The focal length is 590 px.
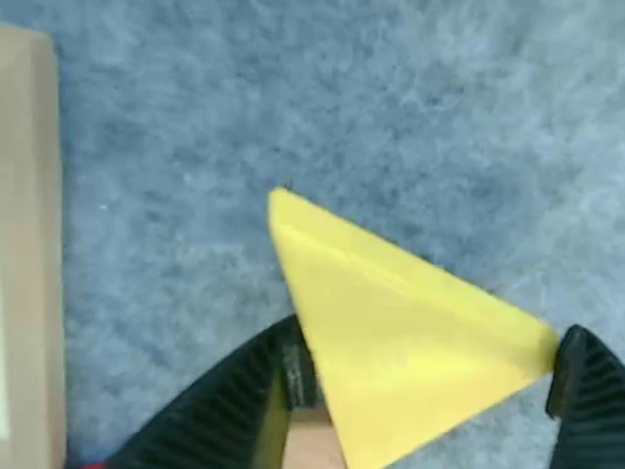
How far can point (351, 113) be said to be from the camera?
0.118 meters

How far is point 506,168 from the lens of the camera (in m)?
0.120

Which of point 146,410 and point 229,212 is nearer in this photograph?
point 229,212

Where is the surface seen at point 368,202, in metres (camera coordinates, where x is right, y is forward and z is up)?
(0.012, 0.127, 0.007)

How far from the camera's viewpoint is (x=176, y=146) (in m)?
0.127

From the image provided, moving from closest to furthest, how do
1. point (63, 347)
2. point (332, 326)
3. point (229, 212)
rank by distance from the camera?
point (332, 326) → point (229, 212) → point (63, 347)

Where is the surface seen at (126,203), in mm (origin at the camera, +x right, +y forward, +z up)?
(-41, 135, 7)

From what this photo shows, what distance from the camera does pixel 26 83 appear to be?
0.115m

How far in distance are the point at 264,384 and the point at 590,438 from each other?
0.170ft

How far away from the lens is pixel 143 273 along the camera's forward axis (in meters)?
0.143

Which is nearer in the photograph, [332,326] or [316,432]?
[332,326]

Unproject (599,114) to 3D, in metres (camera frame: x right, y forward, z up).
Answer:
(0.057, 0.112, 0.024)

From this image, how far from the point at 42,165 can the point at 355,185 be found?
63 mm

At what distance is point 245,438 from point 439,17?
3.16 inches

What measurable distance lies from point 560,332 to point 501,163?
4.6 cm

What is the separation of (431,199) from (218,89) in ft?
0.163

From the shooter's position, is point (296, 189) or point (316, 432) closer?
point (296, 189)

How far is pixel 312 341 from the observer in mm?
113

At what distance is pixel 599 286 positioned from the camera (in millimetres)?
130

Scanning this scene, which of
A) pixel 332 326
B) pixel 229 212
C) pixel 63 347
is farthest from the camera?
pixel 63 347

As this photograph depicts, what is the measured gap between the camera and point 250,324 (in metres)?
0.146

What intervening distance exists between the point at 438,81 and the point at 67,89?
0.244 feet

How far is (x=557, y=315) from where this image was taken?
13.5 cm
